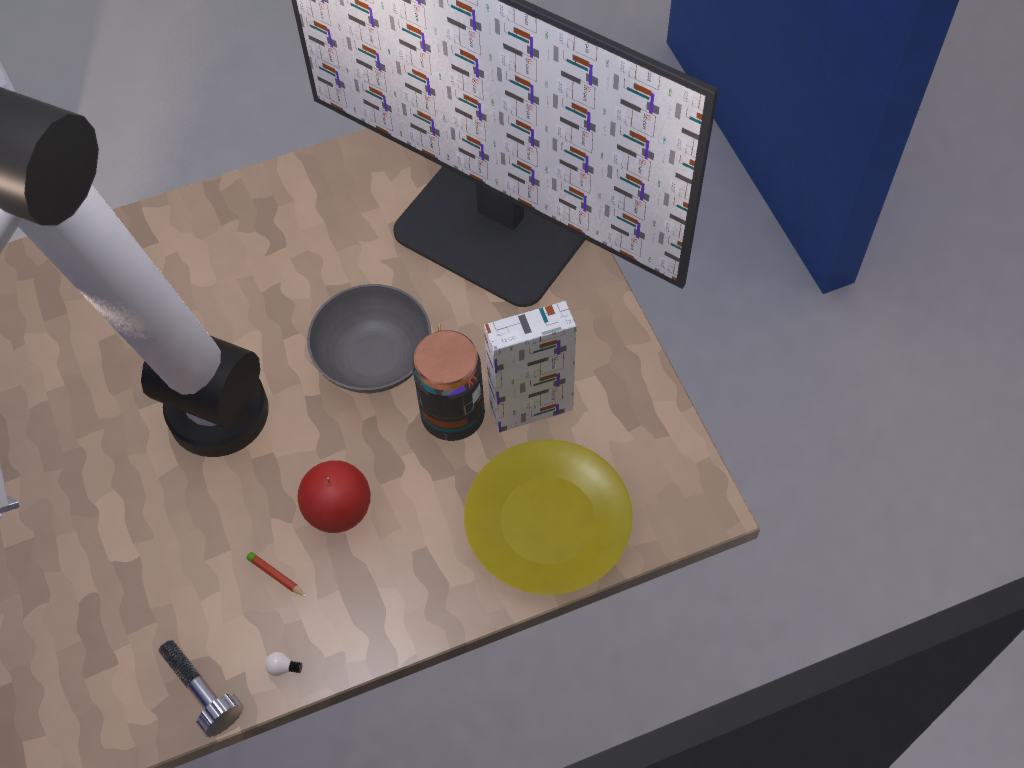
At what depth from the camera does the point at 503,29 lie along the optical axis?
53.28 inches

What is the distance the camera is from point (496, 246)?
1665 mm

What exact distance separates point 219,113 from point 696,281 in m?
1.136

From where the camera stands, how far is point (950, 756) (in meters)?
2.211

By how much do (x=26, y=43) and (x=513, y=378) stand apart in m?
2.122

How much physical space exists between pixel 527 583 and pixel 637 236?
414 millimetres

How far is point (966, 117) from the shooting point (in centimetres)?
288.8

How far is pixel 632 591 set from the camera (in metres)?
2.367

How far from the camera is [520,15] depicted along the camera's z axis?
1.320 metres

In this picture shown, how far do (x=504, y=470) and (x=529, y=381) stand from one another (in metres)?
0.115

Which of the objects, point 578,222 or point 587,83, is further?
point 578,222

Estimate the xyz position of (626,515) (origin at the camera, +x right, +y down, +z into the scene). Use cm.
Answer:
(12.9, 14.8, 147.2)

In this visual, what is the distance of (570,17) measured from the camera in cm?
306.0

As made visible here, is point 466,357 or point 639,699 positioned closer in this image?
point 466,357

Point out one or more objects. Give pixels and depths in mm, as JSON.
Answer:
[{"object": "pencil", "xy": [274, 573], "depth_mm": 1455}, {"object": "bowl", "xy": [367, 337], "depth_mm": 1610}]

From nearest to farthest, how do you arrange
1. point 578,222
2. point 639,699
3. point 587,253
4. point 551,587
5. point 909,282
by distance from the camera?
point 551,587
point 578,222
point 587,253
point 639,699
point 909,282

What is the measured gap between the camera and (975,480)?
2.460m

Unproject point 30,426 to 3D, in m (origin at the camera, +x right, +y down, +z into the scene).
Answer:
(-0.574, 0.051, 1.563)
